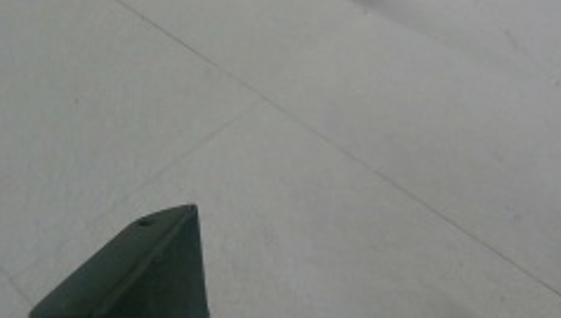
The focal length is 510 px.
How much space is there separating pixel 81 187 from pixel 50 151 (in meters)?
0.02

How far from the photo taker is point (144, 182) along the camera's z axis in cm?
16.7

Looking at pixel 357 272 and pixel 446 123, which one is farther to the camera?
pixel 446 123

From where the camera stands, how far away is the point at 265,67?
196 millimetres

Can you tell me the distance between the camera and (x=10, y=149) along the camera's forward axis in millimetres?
182

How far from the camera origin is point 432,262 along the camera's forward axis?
0.14 metres

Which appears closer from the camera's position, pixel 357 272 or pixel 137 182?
pixel 357 272

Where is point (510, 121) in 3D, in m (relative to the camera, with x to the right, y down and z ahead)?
(0.079, -0.013, 0.167)

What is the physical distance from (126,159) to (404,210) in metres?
0.09

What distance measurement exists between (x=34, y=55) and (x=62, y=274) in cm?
10.0

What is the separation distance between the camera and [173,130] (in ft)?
0.59

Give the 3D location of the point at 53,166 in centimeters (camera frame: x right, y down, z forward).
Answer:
(-7.1, 0.3, 17.5)

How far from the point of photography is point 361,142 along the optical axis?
0.551 feet

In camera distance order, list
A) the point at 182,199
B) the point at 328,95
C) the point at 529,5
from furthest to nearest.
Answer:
the point at 529,5
the point at 328,95
the point at 182,199

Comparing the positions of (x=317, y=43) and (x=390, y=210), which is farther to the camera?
(x=317, y=43)

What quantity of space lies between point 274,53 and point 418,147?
6.9cm

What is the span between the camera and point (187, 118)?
18.3cm

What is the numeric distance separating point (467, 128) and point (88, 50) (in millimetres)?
145

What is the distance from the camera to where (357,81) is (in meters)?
0.19

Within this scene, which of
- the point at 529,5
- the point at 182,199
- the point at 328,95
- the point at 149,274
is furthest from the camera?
the point at 529,5

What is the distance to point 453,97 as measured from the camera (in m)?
0.18

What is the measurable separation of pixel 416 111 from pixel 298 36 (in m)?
0.06

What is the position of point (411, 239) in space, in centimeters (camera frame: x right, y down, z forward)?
(3.8, 2.3, 14.3)
